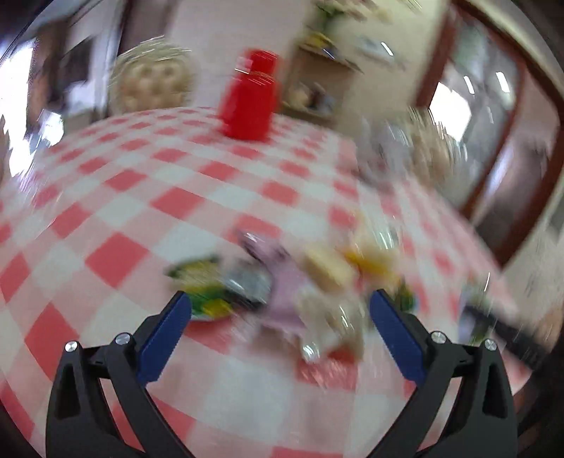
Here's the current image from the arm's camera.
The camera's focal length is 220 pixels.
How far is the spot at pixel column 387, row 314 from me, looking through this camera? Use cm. 9 cm
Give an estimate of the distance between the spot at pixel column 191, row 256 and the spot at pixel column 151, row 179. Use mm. 166 mm
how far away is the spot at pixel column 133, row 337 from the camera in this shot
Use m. 0.06 m
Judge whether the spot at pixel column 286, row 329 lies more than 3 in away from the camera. Yes
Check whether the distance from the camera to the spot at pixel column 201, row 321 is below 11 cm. No
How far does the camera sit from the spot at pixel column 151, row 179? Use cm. 28 cm
